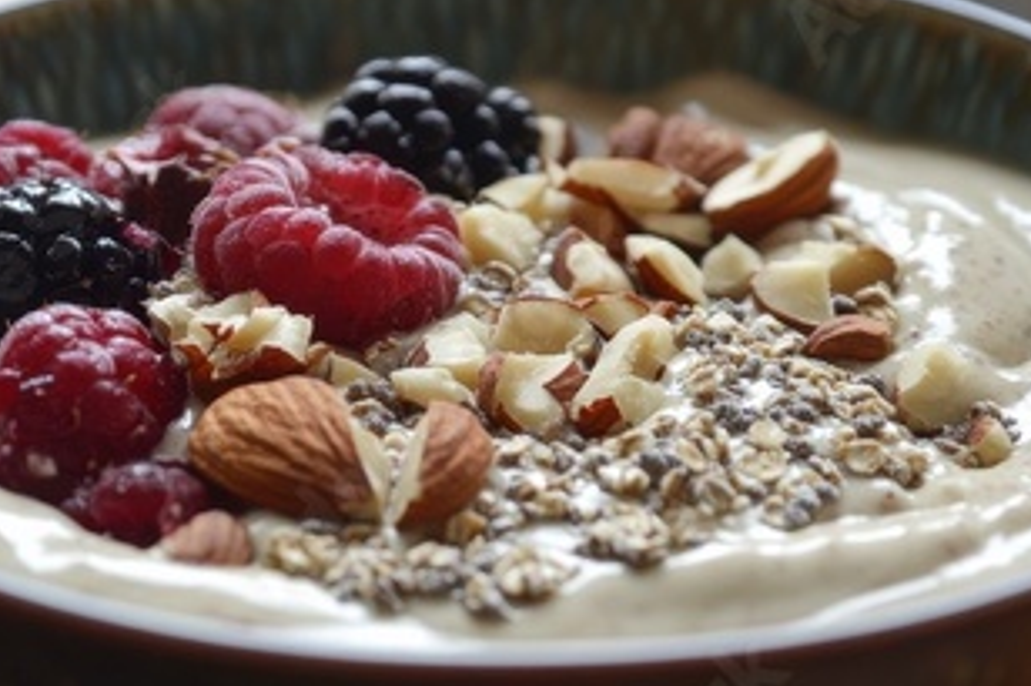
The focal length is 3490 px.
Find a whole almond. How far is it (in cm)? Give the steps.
Location: (289, 450)
Opposite edges: (199, 416), (383, 486)
Span in the image = sqrt((383 - 199)^2 + (486 - 416)^2) = 197 px
Physical span ≈ 1.6 cm
Distance from the camera = focal length * physical span / span in the image = 3490 * 1.6 / 197 = 28.3 cm
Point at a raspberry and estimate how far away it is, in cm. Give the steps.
Location: (329, 242)
Opposite edges: (199, 209), (460, 276)
Span in the image = sqrt((460 - 199)^2 + (276 - 209)^2) = 269 px
Physical span ≈ 2.4 cm
Distance from the camera = focal length * physical span / span in the image = 3490 * 2.4 / 269 = 31.1 cm
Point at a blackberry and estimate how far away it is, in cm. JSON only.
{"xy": [25, 269], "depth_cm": 30.7}
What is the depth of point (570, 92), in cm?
38.6
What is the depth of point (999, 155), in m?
0.360
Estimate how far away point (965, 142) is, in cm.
36.4
